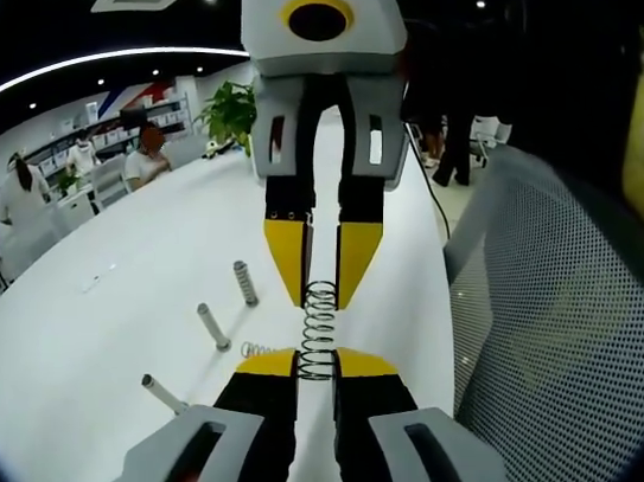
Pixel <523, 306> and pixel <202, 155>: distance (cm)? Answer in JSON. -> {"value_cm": 160.6}
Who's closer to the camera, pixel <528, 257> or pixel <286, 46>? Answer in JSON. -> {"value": "pixel <286, 46>"}
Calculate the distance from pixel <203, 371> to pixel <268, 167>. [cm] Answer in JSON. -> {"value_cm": 20.2}
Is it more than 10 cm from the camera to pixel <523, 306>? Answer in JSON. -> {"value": true}
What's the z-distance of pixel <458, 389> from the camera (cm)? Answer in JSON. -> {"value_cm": 18.5}
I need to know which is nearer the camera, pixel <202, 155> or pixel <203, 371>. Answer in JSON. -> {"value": "pixel <203, 371>"}
